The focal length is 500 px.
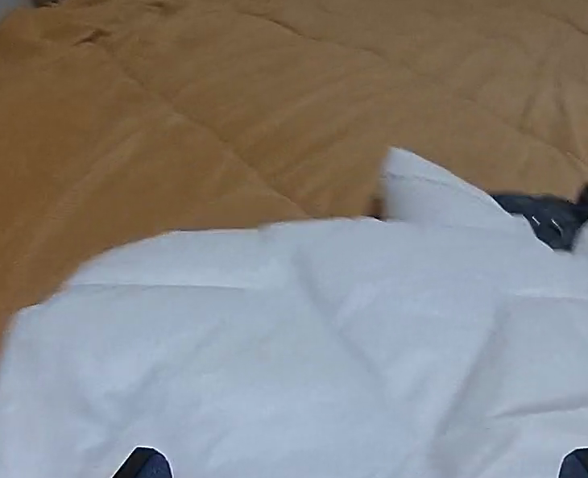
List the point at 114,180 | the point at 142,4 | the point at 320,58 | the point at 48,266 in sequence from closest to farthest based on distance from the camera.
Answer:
the point at 48,266, the point at 114,180, the point at 320,58, the point at 142,4

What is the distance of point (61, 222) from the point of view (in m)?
0.339

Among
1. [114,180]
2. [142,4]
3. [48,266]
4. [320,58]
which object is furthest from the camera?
[142,4]

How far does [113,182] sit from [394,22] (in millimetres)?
653

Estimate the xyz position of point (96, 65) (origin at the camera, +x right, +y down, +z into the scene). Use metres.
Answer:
(-0.268, -0.237, 0.604)

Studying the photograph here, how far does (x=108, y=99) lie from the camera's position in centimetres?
51.9

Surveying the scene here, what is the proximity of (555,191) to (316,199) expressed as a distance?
0.233 metres

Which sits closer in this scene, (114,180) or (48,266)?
(48,266)

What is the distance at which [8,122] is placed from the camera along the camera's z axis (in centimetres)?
46.9

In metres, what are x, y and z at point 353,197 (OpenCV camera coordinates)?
(0.045, -0.032, 0.382)

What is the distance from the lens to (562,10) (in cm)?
107.6

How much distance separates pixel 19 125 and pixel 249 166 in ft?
0.888

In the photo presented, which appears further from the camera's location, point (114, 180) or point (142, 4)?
point (142, 4)

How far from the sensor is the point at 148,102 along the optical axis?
513 millimetres

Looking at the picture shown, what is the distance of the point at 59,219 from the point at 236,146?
0.550 feet

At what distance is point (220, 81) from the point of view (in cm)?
56.8

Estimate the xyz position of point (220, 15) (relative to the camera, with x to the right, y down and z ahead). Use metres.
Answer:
(-0.139, -0.398, 0.817)

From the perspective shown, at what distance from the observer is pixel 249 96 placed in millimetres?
530

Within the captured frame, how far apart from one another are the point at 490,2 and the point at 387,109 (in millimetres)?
772

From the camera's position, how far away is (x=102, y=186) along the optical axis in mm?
376

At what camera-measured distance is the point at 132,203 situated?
358mm

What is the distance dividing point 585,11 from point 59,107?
129.2 centimetres

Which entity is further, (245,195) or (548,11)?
(548,11)
